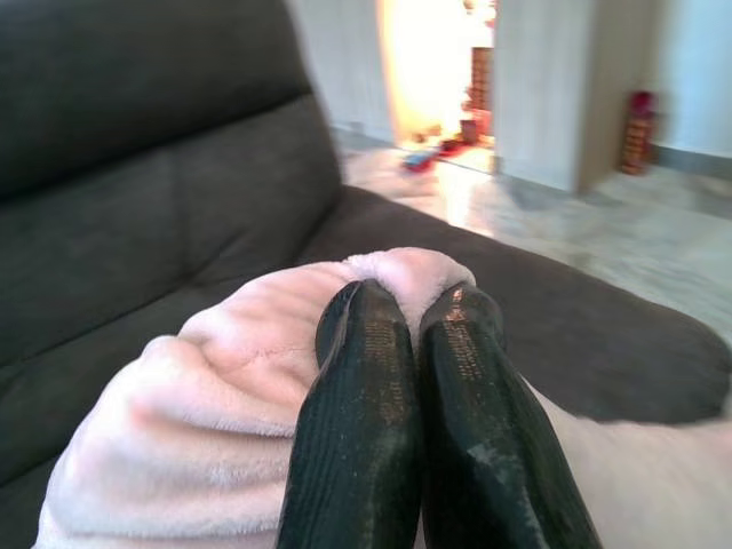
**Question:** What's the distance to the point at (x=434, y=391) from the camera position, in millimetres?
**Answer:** 65 millimetres.

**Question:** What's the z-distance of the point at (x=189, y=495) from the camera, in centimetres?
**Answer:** 8.2 centimetres.

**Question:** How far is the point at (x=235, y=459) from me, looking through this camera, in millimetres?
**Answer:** 83 millimetres.

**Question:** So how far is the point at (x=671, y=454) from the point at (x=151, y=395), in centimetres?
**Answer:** 17.3 centimetres.

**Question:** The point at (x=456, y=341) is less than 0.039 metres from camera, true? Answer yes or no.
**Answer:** No.

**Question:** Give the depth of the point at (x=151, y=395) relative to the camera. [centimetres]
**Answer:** 9.1 centimetres.

